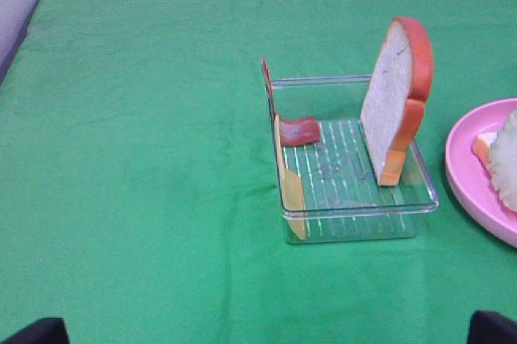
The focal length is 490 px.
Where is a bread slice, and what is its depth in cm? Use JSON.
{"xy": [393, 110], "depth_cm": 44.4}
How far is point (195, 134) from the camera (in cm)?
54.2
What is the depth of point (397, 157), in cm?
45.8
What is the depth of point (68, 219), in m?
0.463
